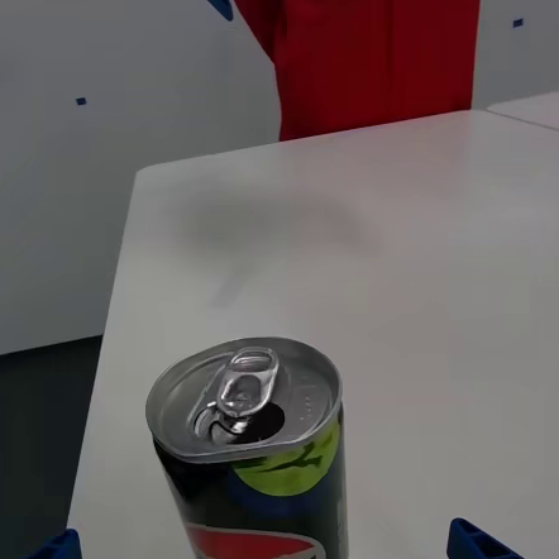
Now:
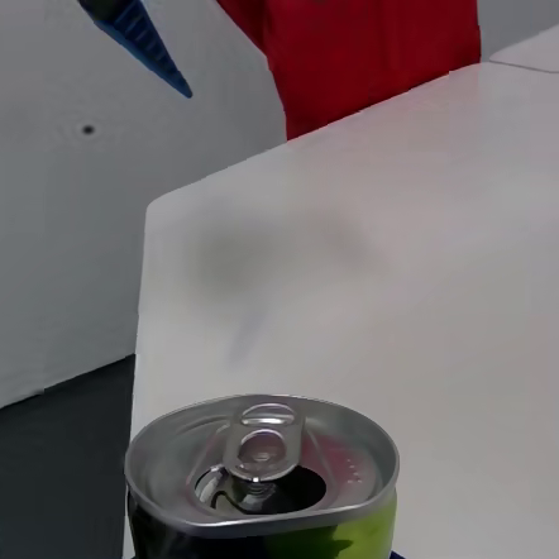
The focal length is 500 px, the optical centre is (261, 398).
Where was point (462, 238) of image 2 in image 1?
[457, 233]
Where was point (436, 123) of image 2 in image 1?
[434, 146]
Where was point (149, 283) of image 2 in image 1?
[134, 230]
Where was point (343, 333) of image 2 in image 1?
[337, 291]
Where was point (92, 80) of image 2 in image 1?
[96, 53]
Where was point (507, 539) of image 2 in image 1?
[504, 473]
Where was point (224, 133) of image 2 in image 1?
[217, 137]
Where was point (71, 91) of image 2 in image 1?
[71, 59]
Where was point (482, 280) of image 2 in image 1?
[477, 266]
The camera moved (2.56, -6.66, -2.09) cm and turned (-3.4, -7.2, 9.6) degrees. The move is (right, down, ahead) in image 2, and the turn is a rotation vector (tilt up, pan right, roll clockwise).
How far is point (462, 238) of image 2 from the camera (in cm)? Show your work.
Match in image 1: (457, 233)
Lens distortion: small
Without the rotation = (457, 233) rotated by (3.4, 7.2, -9.6) degrees = (503, 150)
Disparity in y = 150 − 238 = -88 px
Pixels from centre = 150 − 398 = -248 px
Depth = (focal length × move down − pixels from centre × move ahead) ÷ disparity = (500 × (-6.66) − (-248) × (-2.09)) ÷ (-88) = (-3330 − 518.32) ÷ (-88) = -3848.32 ÷ (-88) = 43.7 cm
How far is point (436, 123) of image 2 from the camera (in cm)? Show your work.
Match in image 1: (434, 146)
Lens distortion: small
Without the rotation = (434, 146) rotated by (3.4, 7.2, -9.6) degrees = (463, 61)
Disparity in y = 61 − 123 = -62 px
Pixels from centre = 61 − 398 = -337 px
Depth = (focal length × move down − pixels from centre × move ahead) ÷ disparity = (500 × (-6.66) − (-337) × (-2.09)) ÷ (-62) = (-3330 − 704.33) ÷ (-62) = -4034.33 ÷ (-62) = 65.1 cm
